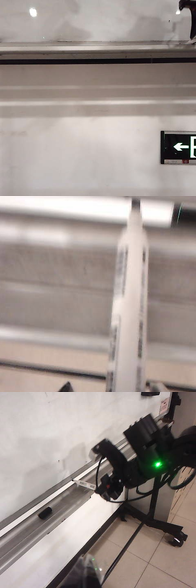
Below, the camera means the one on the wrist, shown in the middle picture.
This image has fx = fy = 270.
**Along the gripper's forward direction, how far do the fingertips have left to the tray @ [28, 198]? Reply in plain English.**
About 3.2 inches along the axis.

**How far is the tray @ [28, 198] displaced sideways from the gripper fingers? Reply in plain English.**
Best guess: 1.9 inches left.

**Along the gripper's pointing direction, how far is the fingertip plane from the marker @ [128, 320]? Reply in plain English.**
Around 0.9 inches to go.

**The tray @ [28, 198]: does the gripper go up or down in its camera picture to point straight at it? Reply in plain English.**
Up.

